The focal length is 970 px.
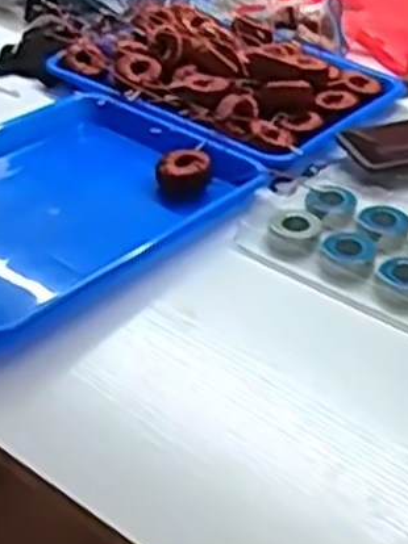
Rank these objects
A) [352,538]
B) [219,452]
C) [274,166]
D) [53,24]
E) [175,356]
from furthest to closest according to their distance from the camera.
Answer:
[53,24] → [274,166] → [175,356] → [219,452] → [352,538]

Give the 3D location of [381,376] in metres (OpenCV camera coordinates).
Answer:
(0.125, 0.073, 0.688)

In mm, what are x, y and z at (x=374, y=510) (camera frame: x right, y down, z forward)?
(103, 143, 598)

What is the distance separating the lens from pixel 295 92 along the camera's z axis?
3.153 feet

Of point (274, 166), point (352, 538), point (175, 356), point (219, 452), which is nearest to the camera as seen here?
point (352, 538)

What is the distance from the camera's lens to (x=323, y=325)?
0.729 metres

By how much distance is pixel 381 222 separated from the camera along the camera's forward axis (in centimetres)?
82.1

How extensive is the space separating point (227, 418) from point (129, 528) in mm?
99

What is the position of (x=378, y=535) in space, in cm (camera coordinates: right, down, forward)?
(10.3, 15.4, 58.3)

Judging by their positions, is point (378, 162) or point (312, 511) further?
point (378, 162)

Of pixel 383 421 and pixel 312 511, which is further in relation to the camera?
pixel 383 421

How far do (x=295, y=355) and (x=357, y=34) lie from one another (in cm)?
55.4

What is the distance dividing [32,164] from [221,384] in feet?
1.232

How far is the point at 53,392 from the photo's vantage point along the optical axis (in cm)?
69.4

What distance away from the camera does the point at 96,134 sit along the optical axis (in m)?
1.007

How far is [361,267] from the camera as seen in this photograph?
788 mm

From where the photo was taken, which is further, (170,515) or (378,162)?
(378,162)

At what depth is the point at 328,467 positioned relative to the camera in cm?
62.7

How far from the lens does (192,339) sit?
0.726 metres

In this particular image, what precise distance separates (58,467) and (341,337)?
0.220m

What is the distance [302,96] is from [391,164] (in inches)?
4.74

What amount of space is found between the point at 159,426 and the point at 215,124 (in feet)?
1.135

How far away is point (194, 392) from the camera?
0.686m
